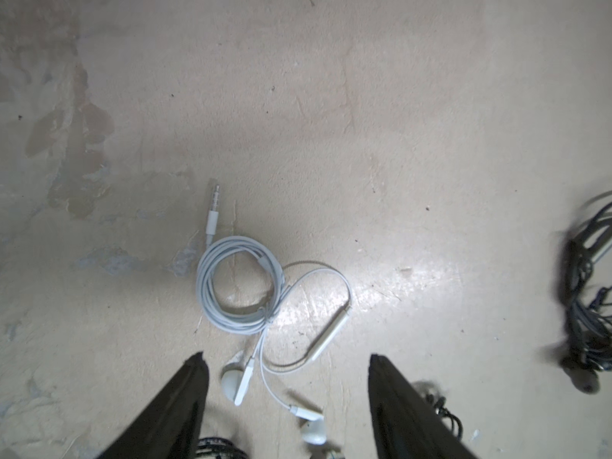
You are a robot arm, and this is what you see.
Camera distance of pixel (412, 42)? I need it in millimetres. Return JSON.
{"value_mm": 142}
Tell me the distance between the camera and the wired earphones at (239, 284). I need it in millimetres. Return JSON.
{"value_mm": 149}
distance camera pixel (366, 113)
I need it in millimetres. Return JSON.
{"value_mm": 144}
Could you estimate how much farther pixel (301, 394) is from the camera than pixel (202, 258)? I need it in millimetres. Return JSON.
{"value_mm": 26}
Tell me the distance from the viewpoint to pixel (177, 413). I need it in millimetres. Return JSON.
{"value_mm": 67}
